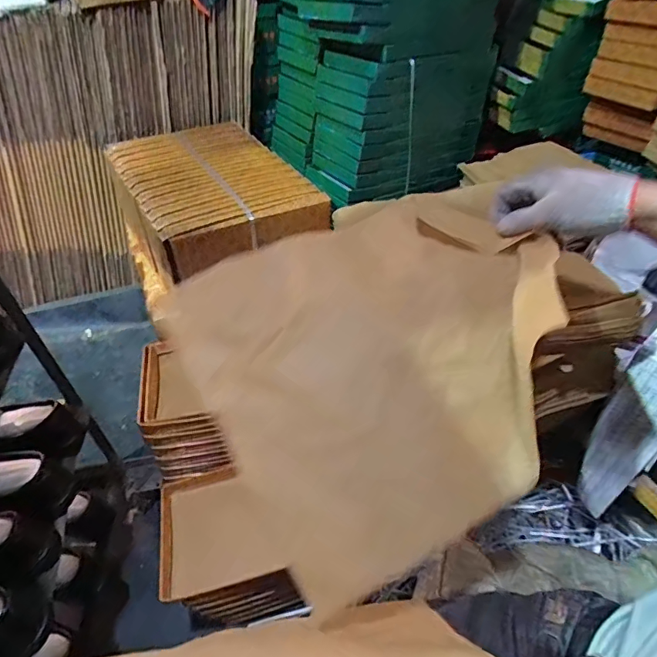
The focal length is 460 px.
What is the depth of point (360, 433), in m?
0.429
